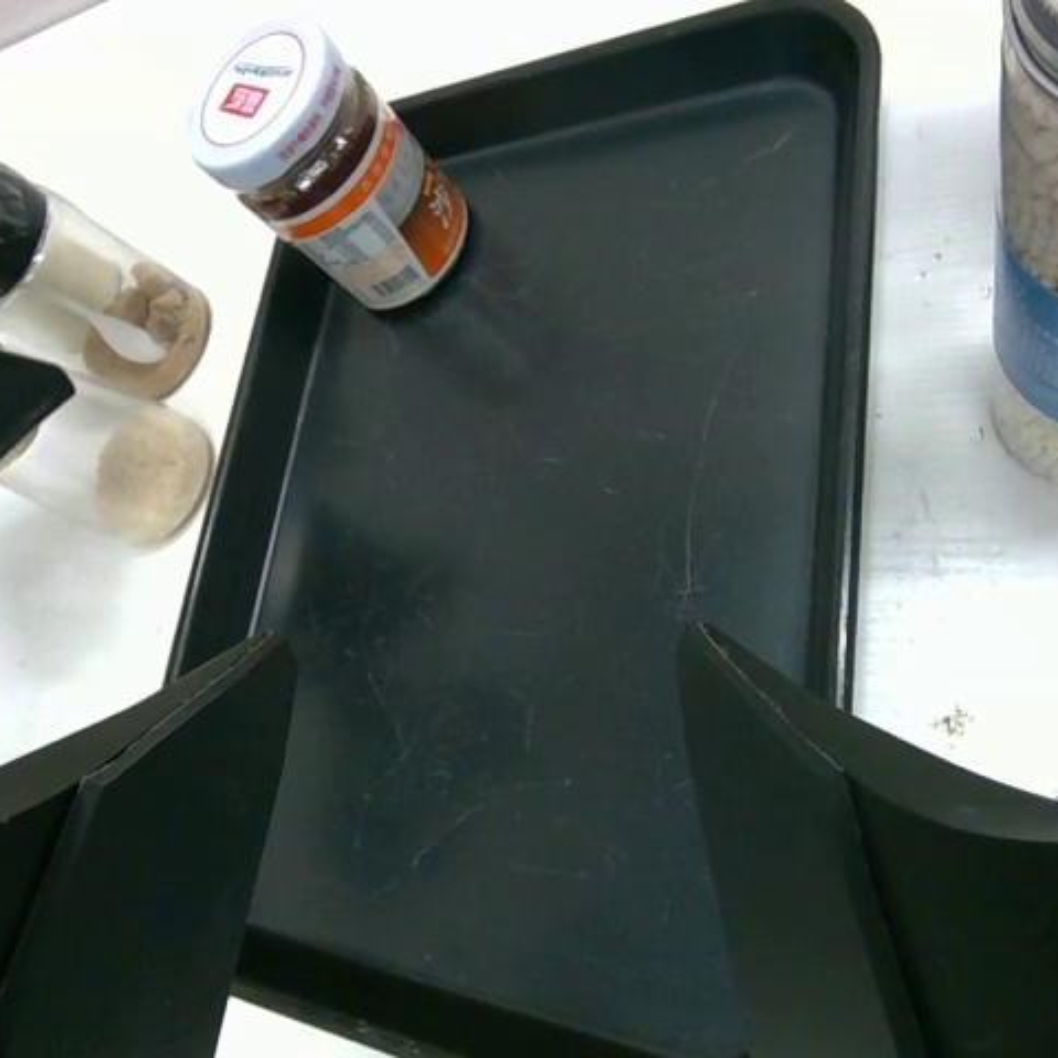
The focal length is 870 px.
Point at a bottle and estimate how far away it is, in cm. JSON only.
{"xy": [296, 133], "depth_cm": 27.4}
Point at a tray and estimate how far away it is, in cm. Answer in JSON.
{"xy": [488, 490], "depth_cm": 31.0}
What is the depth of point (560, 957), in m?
0.248
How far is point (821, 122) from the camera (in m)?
0.291
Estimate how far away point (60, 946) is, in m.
0.073
